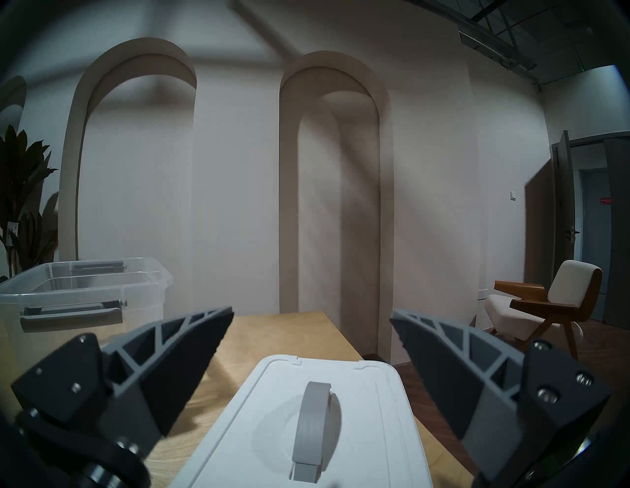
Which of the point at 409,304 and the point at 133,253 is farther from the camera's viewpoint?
the point at 409,304

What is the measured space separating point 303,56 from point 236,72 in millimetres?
447

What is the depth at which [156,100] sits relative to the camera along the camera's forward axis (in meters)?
1.357

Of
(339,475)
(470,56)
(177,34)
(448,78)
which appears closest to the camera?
(339,475)

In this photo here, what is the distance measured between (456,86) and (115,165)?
8.486 feet

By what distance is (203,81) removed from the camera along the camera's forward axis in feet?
4.173

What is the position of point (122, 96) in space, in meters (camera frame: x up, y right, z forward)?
(0.953, -1.230, 1.295)

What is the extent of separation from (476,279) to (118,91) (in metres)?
2.977

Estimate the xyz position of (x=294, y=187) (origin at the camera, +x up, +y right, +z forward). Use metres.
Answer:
(0.377, -0.115, 1.627)

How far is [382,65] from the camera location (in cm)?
156.0

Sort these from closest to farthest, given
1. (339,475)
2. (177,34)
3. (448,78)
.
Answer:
(339,475) < (177,34) < (448,78)

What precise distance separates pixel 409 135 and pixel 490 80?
1.658m

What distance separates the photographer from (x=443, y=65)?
67.17 inches

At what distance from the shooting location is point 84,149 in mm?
1253

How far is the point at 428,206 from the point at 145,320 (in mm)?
1810

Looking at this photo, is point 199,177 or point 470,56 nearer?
point 199,177

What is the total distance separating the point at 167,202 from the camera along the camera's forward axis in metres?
1.409

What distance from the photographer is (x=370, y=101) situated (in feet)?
5.729

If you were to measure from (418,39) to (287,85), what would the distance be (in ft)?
3.857

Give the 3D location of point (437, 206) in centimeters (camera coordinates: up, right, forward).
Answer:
(26.9, 93.3, 170.9)

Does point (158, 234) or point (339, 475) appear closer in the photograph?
point (339, 475)

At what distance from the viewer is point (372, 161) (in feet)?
5.805

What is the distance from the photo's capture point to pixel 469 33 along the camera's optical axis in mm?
1899
